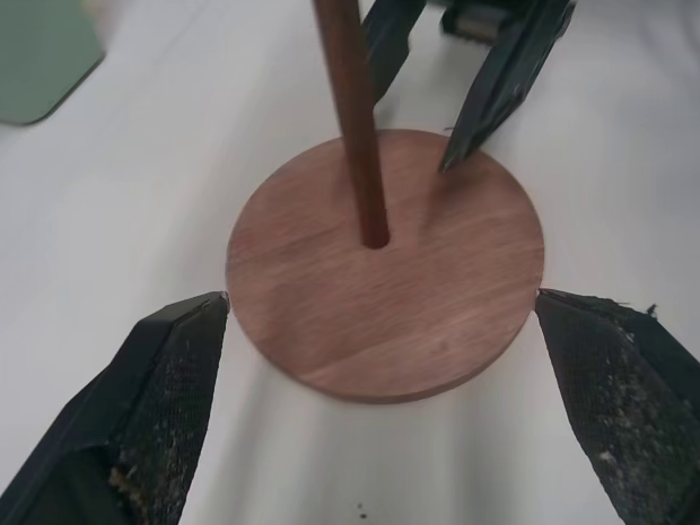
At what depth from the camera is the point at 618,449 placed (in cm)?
7.4

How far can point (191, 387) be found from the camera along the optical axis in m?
0.080

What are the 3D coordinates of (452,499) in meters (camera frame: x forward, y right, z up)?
(0.151, 0.035, -0.081)

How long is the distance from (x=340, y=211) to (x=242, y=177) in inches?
2.74

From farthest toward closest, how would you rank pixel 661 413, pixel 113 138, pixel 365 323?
pixel 113 138 → pixel 365 323 → pixel 661 413

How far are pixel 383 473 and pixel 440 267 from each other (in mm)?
84

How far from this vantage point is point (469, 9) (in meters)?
0.182

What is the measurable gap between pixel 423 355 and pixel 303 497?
2.67 inches

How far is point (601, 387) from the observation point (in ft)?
0.257

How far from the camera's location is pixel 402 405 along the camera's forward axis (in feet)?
0.557

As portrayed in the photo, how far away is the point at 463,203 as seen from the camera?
204mm

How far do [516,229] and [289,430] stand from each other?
126 mm

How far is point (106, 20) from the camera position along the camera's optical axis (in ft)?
1.231

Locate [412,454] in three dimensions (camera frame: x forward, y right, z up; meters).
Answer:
(0.160, 0.023, -0.070)

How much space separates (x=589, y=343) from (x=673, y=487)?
0.085 feet

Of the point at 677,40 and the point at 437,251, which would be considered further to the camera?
the point at 677,40

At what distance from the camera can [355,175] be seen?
0.163 meters

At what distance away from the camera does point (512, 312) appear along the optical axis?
0.174m

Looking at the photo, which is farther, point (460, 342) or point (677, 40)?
point (677, 40)

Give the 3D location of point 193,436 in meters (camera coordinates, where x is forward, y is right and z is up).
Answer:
(0.080, -0.028, -0.032)

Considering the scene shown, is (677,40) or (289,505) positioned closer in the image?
(289,505)

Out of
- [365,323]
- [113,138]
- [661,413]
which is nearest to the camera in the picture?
[661,413]

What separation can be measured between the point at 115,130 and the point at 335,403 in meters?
0.242
